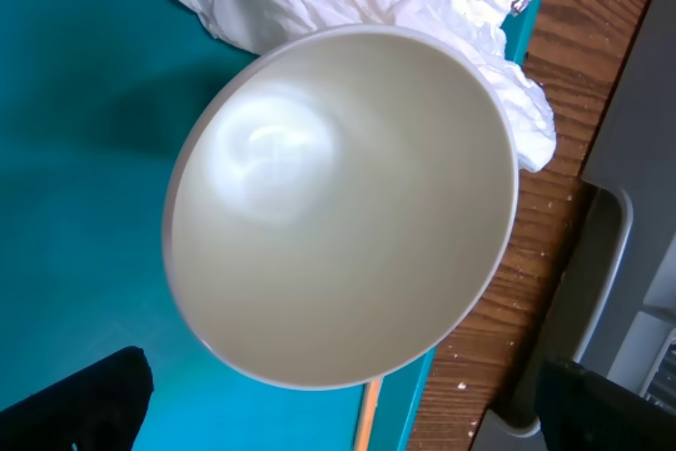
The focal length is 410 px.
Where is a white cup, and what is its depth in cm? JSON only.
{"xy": [343, 214], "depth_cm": 13.2}
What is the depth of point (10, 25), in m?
0.116
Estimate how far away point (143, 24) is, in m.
0.127
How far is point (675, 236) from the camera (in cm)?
18.2
